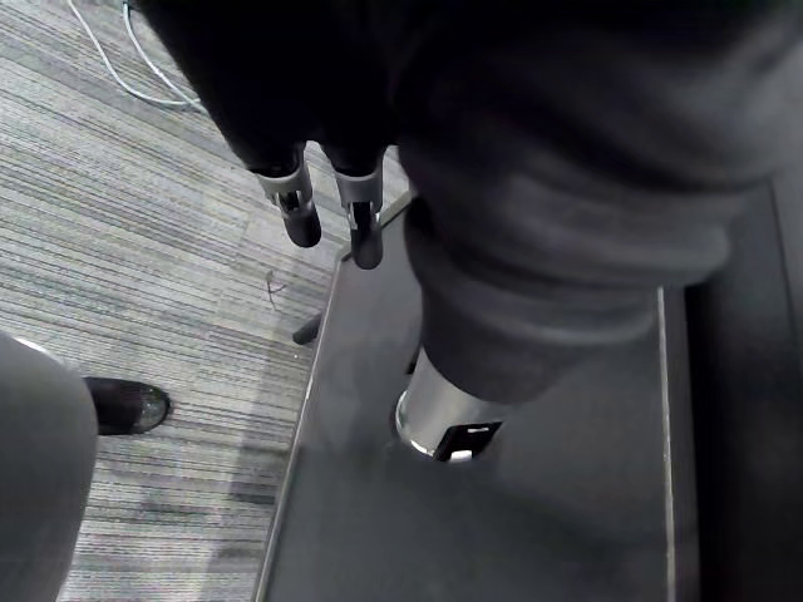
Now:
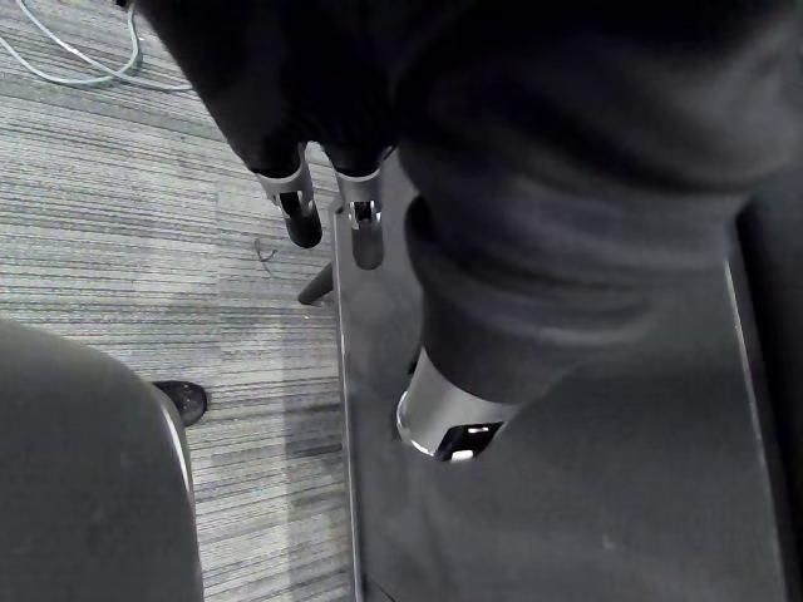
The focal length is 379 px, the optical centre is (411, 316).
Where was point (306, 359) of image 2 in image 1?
[282, 398]
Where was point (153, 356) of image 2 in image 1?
[130, 356]
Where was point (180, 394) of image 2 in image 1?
[142, 397]
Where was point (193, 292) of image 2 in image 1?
[192, 305]
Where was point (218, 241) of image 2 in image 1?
[234, 264]
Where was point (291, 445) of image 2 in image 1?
[237, 486]
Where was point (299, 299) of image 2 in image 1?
[294, 336]
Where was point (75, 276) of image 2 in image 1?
[87, 262]
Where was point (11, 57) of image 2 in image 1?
[104, 65]
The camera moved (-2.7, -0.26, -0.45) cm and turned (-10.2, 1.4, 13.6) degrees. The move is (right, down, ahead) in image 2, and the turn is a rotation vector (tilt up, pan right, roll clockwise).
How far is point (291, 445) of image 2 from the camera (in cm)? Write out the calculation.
Match in image 1: (237, 486)
Lens distortion: small
Corrected for the turn = (237, 486) rotated by (10.2, -1.4, -13.6) degrees = (273, 446)
Disparity in x = 273 - 291 = -18 px
Pixels from centre = 273 - 411 = -138 px
Depth = (focal length × move right - pixels from centre × move ahead) / disparity = (379 × (-2.7) - (-138) × (-0.45)) / (-18) = (-1023.3 - 62.1) / (-18) = -1085.4 / (-18) = 60.3 cm
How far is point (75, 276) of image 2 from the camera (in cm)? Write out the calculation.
Match in image 1: (87, 262)
Lens distortion: small
Corrected for the turn = (87, 262) rotated by (10.2, -1.4, -13.6) degrees = (51, 274)
Disparity in x = 51 - 75 = -24 px
Pixels from centre = 51 - 411 = -360 px
Depth = (focal length × move right - pixels from centre × move ahead) / disparity = (379 × (-2.7) - (-360) × (-0.45)) / (-24) = (-1023.3 - 162) / (-24) = -1185.3 / (-24) = 49.4 cm
